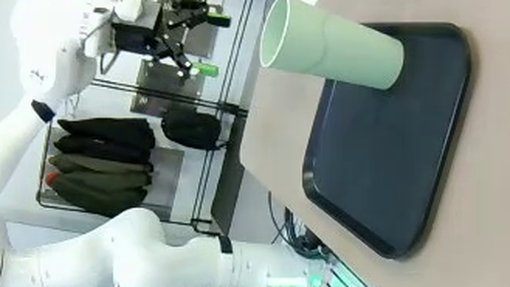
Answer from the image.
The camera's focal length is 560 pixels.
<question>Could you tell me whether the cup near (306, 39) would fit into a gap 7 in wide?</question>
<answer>Yes.</answer>
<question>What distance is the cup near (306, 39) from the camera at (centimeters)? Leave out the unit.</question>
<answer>58.8</answer>
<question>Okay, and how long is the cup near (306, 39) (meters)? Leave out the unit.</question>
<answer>0.173</answer>
